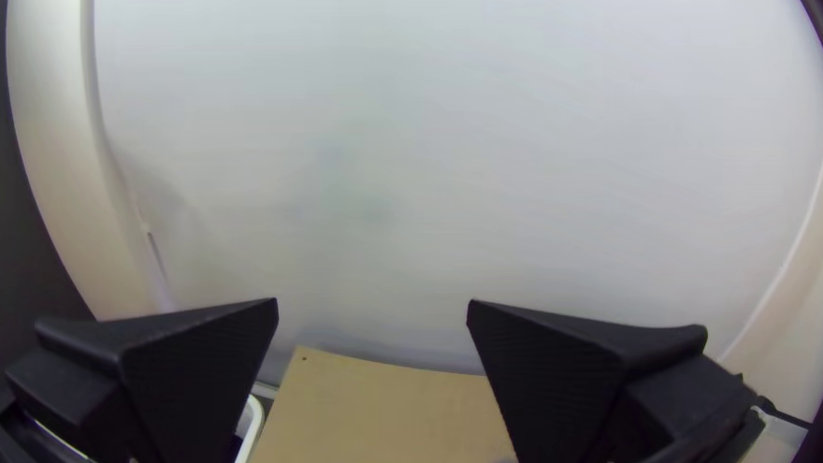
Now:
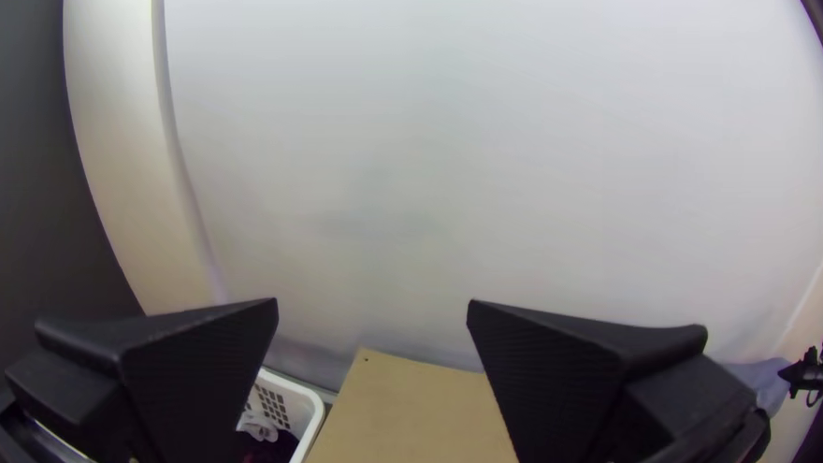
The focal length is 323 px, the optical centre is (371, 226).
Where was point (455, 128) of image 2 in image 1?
[382, 106]
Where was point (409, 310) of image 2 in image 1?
[346, 304]
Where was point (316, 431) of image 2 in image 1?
[258, 432]
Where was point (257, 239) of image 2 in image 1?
[186, 235]
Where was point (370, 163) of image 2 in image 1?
[292, 148]
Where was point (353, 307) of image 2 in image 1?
[288, 303]
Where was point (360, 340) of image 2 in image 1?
[299, 338]
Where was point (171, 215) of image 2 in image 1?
[104, 214]
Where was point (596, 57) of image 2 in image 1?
[545, 25]
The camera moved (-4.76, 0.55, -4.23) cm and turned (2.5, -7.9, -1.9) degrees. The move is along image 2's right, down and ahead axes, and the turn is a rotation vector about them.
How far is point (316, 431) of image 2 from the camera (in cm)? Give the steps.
Match in image 1: (258, 432)
Lens distortion: too large to triangulate
Estimated depth: about 49.7 cm
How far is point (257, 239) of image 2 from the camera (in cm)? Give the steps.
Match in image 1: (186, 235)
Lens distortion: too large to triangulate
Estimated depth: about 66.6 cm
